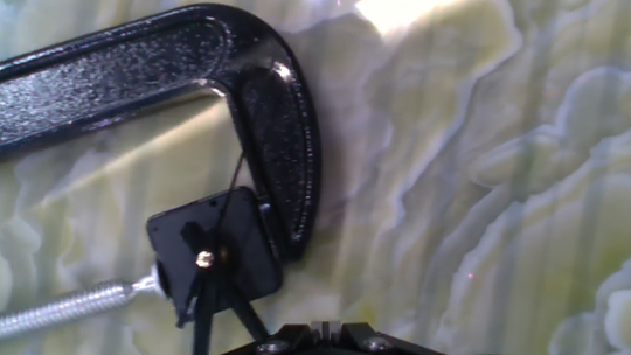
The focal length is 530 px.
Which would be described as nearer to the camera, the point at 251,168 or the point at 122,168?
the point at 251,168

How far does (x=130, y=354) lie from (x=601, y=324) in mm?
248

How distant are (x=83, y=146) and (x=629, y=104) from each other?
0.285 m

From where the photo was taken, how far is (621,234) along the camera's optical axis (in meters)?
0.275

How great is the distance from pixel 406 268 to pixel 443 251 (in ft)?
0.071

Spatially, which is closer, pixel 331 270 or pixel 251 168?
pixel 251 168

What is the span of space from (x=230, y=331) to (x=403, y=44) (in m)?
0.175

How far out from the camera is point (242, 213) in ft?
0.825

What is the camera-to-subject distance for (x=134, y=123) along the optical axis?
0.276 m

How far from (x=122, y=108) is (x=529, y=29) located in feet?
0.693

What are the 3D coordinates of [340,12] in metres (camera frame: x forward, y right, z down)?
(0.276, 0.013, -0.086)

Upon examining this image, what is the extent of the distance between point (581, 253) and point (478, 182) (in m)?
0.067

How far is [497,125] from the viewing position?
0.275 m

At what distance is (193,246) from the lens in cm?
24.7

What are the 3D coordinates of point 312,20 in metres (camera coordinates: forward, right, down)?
(0.277, -0.001, -0.082)

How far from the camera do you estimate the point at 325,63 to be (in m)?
0.277

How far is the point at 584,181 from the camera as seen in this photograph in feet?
0.901

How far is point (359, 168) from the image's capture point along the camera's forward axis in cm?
27.7

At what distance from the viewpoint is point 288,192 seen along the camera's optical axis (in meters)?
0.260

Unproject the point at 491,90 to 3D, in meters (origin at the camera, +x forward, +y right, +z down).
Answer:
(0.275, 0.092, -0.046)
